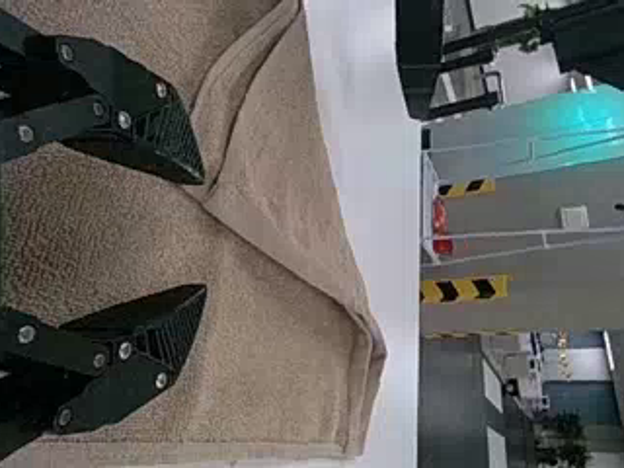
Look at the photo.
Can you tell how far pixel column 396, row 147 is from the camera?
0.619 meters

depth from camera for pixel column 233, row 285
0.248 meters

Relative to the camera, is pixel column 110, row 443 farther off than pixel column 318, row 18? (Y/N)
N

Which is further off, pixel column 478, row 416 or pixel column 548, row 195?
Pixel column 478, row 416

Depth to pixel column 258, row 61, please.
0.285 meters

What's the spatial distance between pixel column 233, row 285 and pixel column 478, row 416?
5.940 meters

